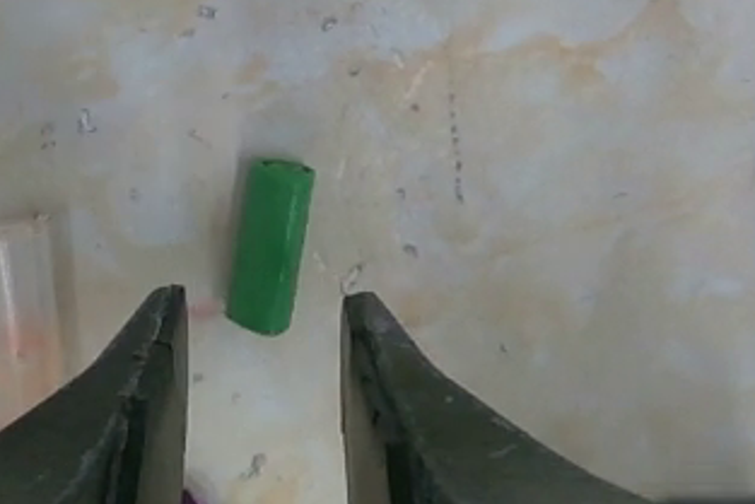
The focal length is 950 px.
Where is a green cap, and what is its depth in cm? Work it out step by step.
Pixel: (276, 201)
Edge pixels: (255, 330), (282, 161)
Size in pixels = √((282 − 255)² + (330 − 161)²) = 171 px
True size ≈ 3.2 cm
Distance = focal length × true size / size in pixels = 950 × 3.2 / 171 = 17.8 cm
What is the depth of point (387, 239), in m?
0.18
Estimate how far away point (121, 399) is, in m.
0.10
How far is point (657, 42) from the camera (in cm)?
18.3
